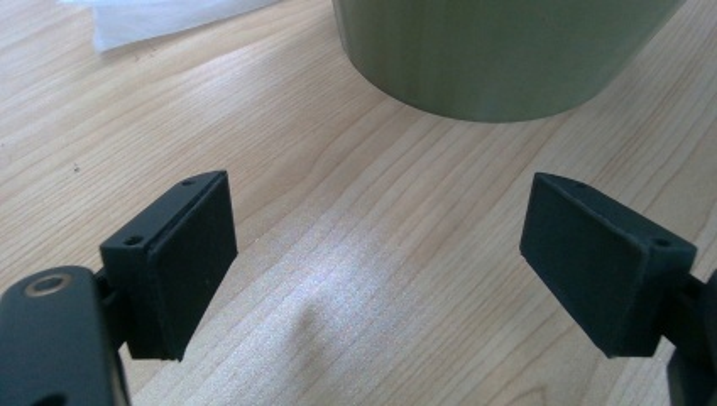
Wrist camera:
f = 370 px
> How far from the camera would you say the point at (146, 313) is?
6.9cm
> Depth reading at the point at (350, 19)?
17.1cm
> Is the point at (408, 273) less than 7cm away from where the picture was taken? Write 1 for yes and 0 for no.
0
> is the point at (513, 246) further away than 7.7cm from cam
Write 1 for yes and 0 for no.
1
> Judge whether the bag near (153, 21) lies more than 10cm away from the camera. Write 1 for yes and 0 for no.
1
